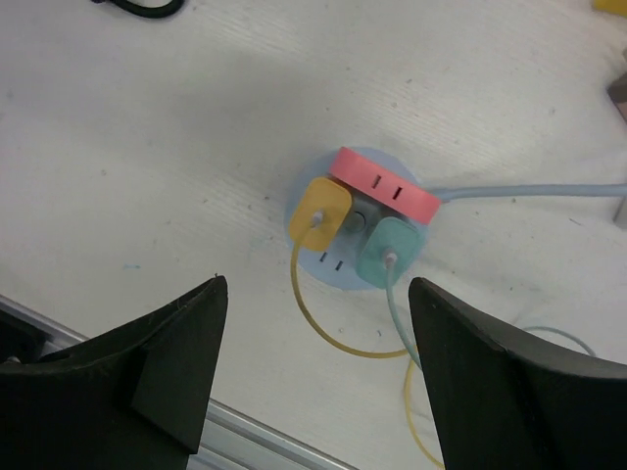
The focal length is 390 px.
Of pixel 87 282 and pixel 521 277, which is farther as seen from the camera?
pixel 87 282

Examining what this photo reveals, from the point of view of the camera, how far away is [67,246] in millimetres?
325

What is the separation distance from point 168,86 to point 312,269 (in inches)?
6.95

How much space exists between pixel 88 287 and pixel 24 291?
0.063 meters

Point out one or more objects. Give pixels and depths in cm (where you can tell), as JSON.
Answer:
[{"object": "round pale-blue socket", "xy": [328, 266], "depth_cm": 30.4}, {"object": "thin yellow cord", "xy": [313, 322]}]

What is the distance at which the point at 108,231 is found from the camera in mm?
318

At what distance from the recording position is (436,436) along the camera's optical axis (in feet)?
1.084

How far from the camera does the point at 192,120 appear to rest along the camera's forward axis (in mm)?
292

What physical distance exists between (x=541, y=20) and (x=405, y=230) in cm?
17.5

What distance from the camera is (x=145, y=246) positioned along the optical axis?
0.318 metres

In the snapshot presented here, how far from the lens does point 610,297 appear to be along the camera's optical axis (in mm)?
290

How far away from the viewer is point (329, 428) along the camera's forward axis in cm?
33.9

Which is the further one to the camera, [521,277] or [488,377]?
[521,277]

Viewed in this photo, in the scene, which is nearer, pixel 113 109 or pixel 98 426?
pixel 98 426

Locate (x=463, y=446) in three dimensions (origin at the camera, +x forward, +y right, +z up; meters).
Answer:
(0.094, 0.035, -0.051)

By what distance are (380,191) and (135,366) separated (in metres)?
0.154

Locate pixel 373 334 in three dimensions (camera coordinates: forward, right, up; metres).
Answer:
(0.315, 0.043, -0.076)

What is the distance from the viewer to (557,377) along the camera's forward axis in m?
0.056
